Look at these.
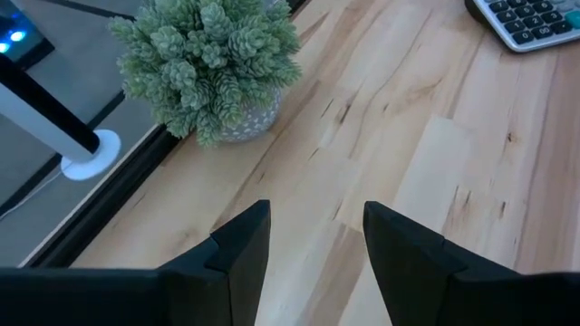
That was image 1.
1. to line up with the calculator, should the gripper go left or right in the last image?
Right.
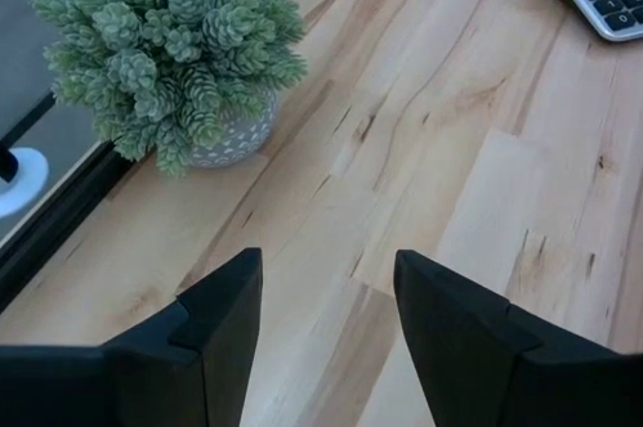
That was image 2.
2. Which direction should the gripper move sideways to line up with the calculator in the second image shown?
Right.
